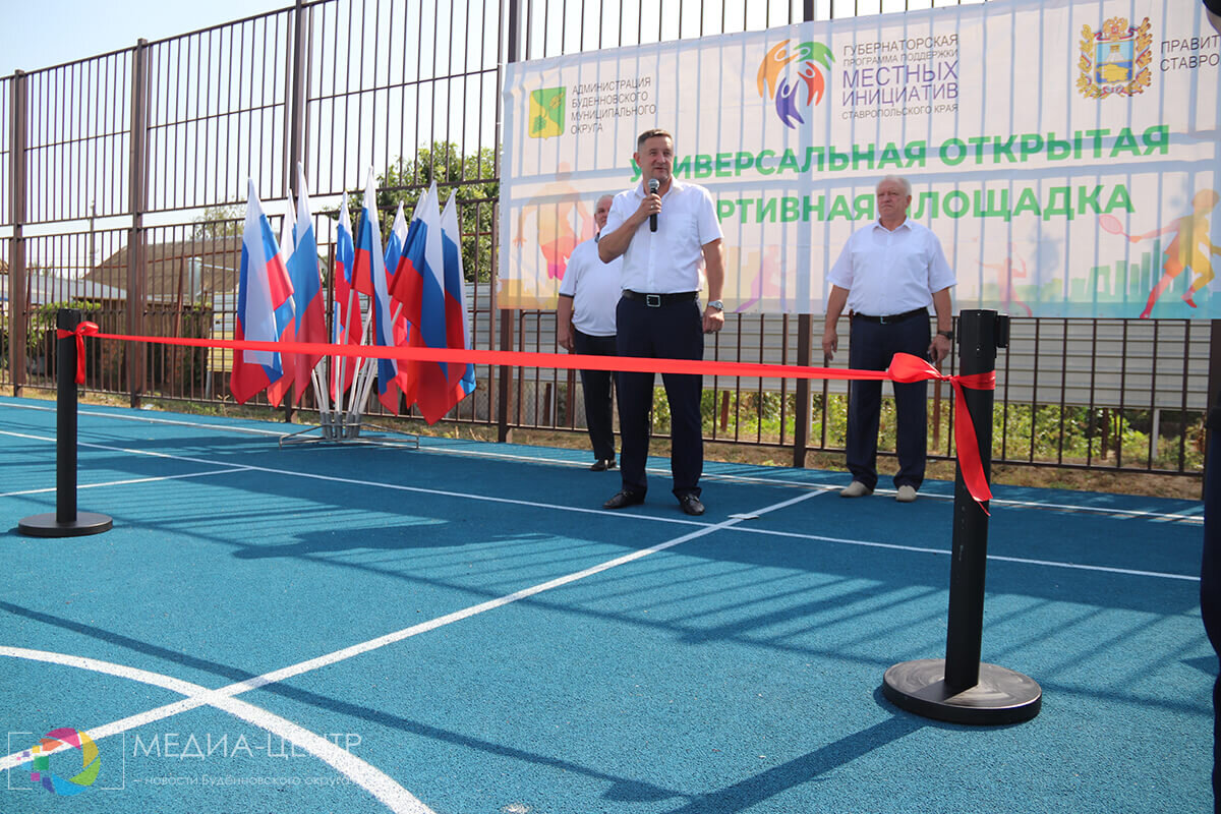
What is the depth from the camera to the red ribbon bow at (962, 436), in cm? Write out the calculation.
Opposite edges: (889, 365), (989, 513)
Real size across the view ≈ 42.8 cm
Size in pixels = √((989 - 889)² + (513 - 365)²) = 179 px
Focal length ≈ 930 px
Depth = focal length · real size / size in pixels = 930 · 42.8 / 179 = 222.4 cm
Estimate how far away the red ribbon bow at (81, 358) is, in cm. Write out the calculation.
Opposite edges: (83, 321), (82, 384)
Real size across the view ≈ 27.1 cm
Size in pixels = √((83 - 82)² + (384 - 321)²) = 63 px
Depth = focal length · real size / size in pixels = 930 · 27.1 / 63 = 400.0 cm
